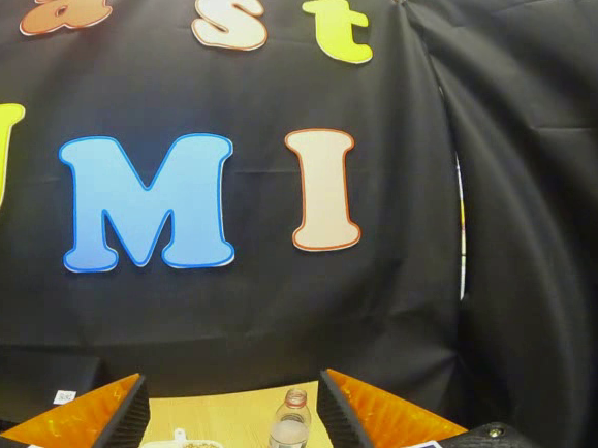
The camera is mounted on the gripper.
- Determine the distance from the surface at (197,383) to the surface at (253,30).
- 96.3 centimetres.
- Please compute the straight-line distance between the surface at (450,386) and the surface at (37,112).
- 134.9 centimetres.
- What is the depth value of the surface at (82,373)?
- 40.8 centimetres.
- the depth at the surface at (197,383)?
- 64.5 centimetres.
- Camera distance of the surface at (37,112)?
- 48.3 centimetres.
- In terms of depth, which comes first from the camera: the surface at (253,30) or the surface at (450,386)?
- The surface at (253,30).
